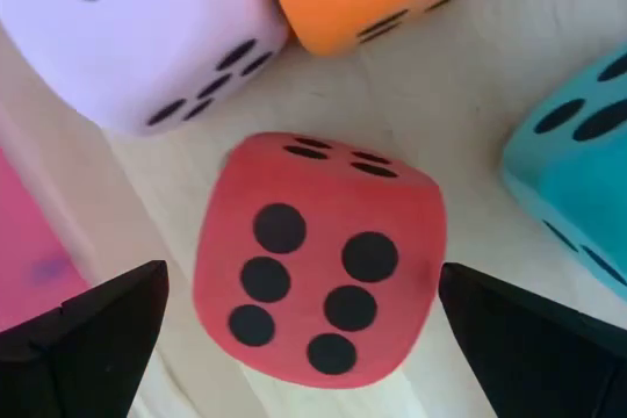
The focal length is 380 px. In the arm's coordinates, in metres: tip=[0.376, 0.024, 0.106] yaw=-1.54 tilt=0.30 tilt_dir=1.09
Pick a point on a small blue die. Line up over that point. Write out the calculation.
Small blue die: at (568, 160)
Where the gripper would land: (335, 209)
Offset right in the image ≈ 0.086 m
Offset up in the image ≈ 0.032 m
Image right, in the arm's axes = (cos(yaw), sin(yaw)) = (cos(-1.54), sin(-1.54)) = (0.031, -1.000)
Image up, in the arm's axes = (-sin(yaw), cos(yaw)) = (1.000, 0.031)
Move = offset right × image right + offset up × image up = 0.086 × (0.031, -1.000) + 0.032 × (1.000, 0.031) = (0.035, -0.085) m
Goal = tip + move = (0.376, 0.024) + (0.035, -0.085) = (0.411, -0.061) m
Distance to move = √(0.035² + (-0.085)²) = 0.092 m
Lined up before the move (within 0.02 m)? 0.092 ≥ 0.02, so no
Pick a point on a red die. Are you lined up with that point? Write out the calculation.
Red die: at (346, 323)
Where the gripper would land: (335, 209)
Offset right in the image ≈ 0.012 m
Offset up in the image ≈ -0.025 m
Image right, in the arm's axes = (cos(yaw), sin(yaw)) = (cos(-1.54), sin(-1.54)) = (0.031, -1.000)
Image up, in the arm's axes = (-sin(yaw), cos(yaw)) = (1.000, 0.031)
Move = offset right × image right + offset up × image up = 0.012 × (0.031, -1.000) + (-0.025) × (1.000, 0.031) = (-0.025, -0.013) m
Goal = tip + move = (0.376, 0.024) + (-0.025, -0.013) = (0.351, 0.011) m
Distance to move = √((-0.025)² + (-0.013)²) = 0.028 m
Lined up (within 0.02 m)? 0.028 ≥ 0.02, so no
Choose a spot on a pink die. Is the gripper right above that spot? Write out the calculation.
Pink die: at (139, 62)
Where the gripper would land: (335, 209)
Offset right in the image ≈ -0.061 m
Offset up in the image ≈ 0.067 m
Image right, in the arm's axes = (cos(yaw), sin(yaw)) = (cos(-1.54), sin(-1.54)) = (0.031, -1.000)
Image up, in the arm's axes = (-sin(yaw), cos(yaw)) = (1.000, 0.031)
Move = offset right × image right + offset up × image up = -0.061 × (0.031, -1.000) + 0.067 × (1.000, 0.031) = (0.065, 0.063) m
Goal = tip + move = (0.376, 0.024) + (0.065, 0.063) = (0.441, 0.087) m
Distance to move = √(0.065² + 0.063²) = 0.091 m
Lined up (within 0.02 m)? 0.091 ≥ 0.02, so no
